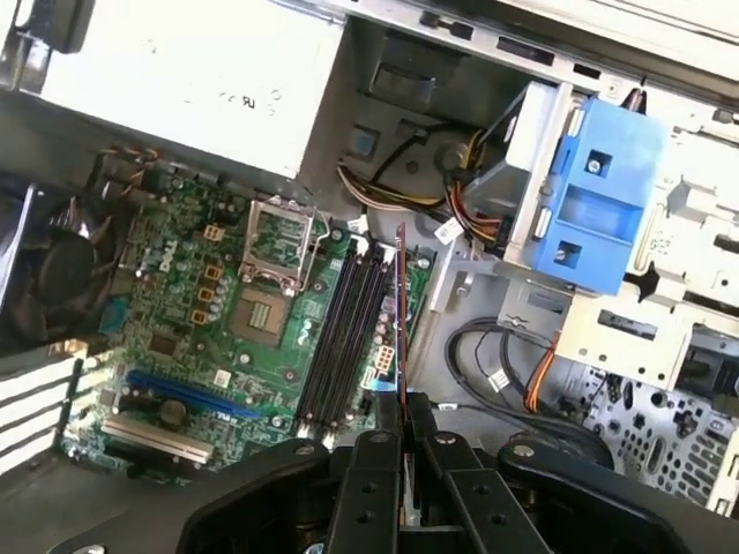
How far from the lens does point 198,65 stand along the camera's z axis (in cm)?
21.5

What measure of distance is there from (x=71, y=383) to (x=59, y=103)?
24.4 centimetres

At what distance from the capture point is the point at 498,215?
34.1cm

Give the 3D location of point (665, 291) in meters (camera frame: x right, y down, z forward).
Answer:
(0.138, 0.004, 0.212)

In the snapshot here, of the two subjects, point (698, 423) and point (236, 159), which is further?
point (698, 423)

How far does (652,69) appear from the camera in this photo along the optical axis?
20.3 cm

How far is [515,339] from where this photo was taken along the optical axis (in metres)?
0.376

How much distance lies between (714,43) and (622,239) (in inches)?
3.66

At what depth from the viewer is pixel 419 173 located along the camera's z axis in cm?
36.9

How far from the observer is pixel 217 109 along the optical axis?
21.6 centimetres

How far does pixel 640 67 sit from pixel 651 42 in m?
0.011

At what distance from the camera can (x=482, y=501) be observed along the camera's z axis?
0.084 metres

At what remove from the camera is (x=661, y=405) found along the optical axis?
0.279 meters

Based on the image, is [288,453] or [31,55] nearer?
[288,453]

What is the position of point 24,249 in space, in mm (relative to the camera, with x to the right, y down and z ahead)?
(-174, -16, 227)

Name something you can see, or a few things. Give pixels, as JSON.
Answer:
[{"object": "ram", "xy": [402, 307]}]

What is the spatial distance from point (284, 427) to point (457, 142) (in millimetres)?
271

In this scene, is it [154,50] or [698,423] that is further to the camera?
[698,423]
